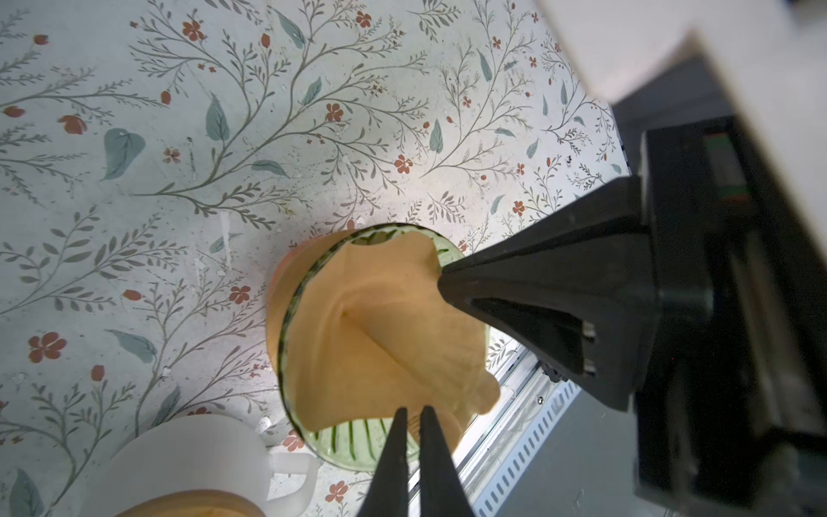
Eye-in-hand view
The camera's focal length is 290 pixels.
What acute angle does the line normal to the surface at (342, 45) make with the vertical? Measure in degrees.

0°.

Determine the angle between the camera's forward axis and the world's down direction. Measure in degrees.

28°.

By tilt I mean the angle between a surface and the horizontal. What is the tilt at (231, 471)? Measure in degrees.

87°.

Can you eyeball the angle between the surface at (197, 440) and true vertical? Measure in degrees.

2°.

